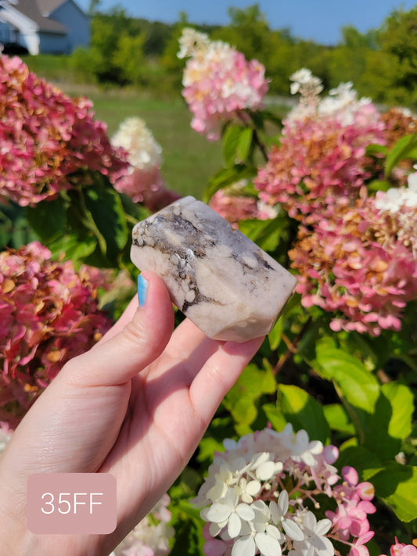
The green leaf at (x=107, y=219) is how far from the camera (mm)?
479
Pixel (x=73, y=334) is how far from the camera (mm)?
396
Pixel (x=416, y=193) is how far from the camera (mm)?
370
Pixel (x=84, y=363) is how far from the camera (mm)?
332
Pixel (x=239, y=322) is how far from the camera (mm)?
345
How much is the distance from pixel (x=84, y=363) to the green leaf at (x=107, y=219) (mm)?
171
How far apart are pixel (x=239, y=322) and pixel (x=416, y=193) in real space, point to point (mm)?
129
